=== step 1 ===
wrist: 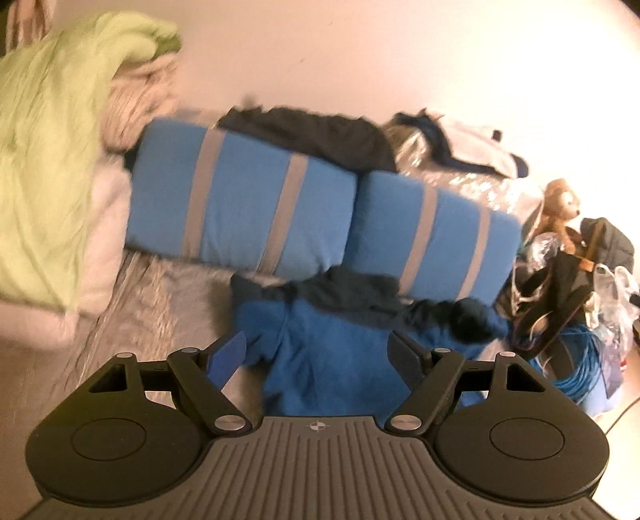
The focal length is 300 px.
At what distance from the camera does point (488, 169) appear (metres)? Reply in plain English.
Close to 0.767 meters.
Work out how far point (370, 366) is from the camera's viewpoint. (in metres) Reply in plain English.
It's 0.596 meters away.
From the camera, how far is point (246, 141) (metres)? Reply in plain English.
Close to 0.612 meters.
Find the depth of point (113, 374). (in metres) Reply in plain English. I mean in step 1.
Its depth is about 0.075 meters.
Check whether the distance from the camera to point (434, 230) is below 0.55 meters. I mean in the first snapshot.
Nope
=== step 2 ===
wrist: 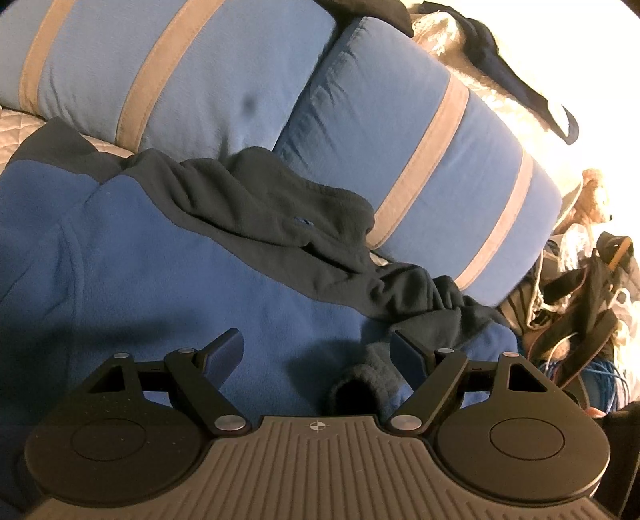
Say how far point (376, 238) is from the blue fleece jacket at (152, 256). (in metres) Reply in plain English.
Around 0.334 meters.
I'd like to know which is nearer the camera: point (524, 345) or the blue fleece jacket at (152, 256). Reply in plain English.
The blue fleece jacket at (152, 256) is closer to the camera.
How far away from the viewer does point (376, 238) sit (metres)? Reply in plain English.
Estimated at 0.448 meters.
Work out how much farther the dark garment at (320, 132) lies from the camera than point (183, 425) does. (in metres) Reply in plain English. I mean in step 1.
Around 0.637 meters deeper.
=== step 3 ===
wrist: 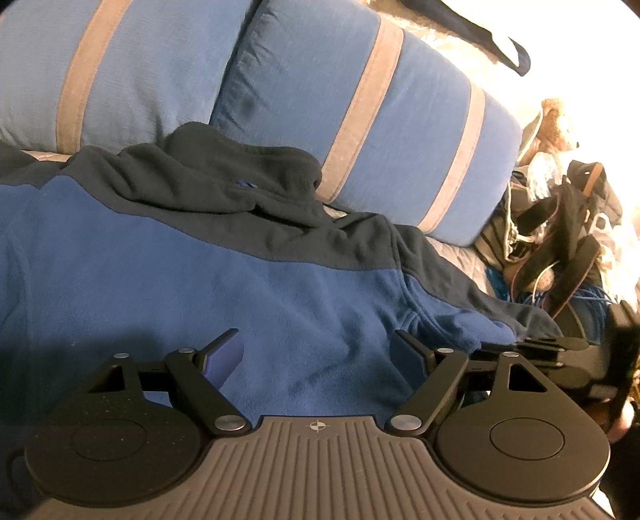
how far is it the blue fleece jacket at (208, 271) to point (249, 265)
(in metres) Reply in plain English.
They're about 0.046 meters apart.
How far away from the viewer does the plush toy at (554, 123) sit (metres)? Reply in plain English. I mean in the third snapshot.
Its depth is about 0.628 meters.
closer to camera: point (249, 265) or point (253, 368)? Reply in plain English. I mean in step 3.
I'd say point (253, 368).
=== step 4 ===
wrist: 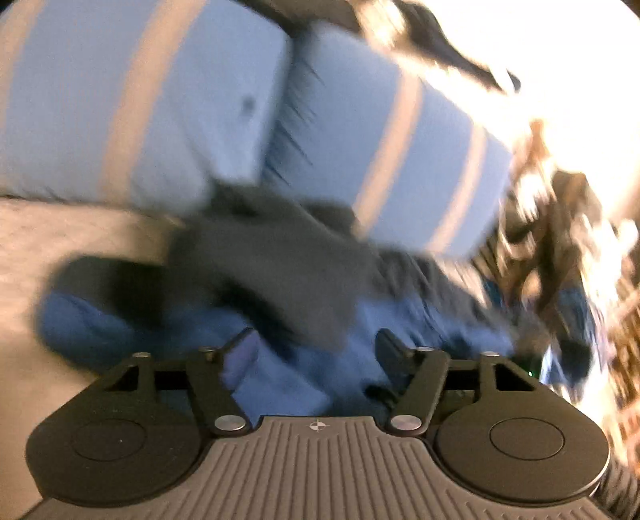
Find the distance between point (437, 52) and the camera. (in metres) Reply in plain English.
About 0.452 meters.
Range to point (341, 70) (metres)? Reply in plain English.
I'd say 0.370 meters.
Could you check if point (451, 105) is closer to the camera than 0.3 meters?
Nope
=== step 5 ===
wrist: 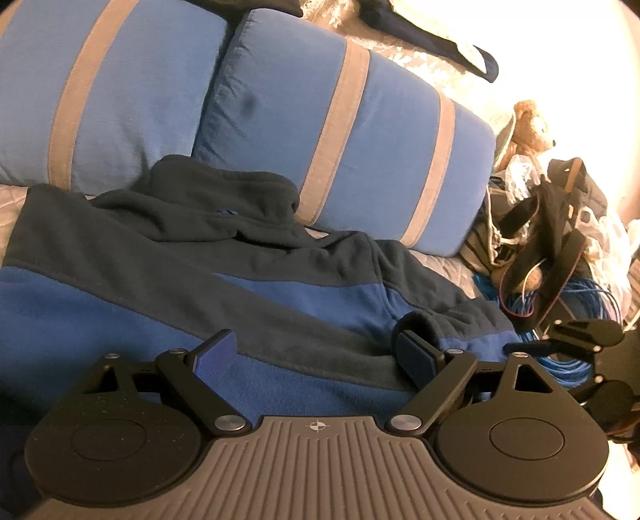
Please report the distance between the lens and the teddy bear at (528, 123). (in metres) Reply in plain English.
0.694 meters.
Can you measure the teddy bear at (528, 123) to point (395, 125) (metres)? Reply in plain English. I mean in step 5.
About 0.659 meters.
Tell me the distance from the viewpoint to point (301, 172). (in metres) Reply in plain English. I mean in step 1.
Estimated at 0.661 meters.
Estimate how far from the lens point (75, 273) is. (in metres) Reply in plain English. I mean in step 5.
0.179 meters or so.
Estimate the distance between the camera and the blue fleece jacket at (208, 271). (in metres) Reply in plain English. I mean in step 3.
It's 0.257 meters away.
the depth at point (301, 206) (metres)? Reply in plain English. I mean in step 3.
Somewhere near 0.357 meters.
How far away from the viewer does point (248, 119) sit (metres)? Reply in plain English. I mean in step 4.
It's about 0.363 meters away.
